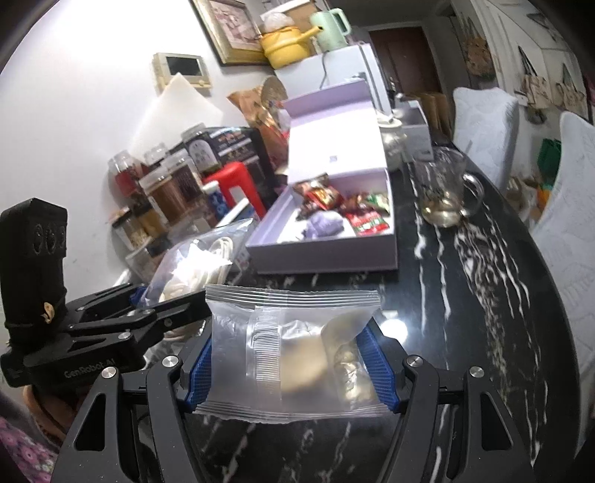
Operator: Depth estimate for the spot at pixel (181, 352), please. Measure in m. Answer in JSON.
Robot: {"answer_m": 0.078}
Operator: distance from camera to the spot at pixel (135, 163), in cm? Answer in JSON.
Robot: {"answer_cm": 41.0}
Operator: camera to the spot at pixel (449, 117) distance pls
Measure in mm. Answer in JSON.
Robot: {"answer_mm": 837}
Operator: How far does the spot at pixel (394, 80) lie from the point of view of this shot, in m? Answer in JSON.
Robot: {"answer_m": 2.593}
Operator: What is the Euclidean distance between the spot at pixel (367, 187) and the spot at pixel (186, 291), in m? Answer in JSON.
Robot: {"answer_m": 0.409}
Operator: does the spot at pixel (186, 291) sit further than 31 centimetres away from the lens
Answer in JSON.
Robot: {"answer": false}
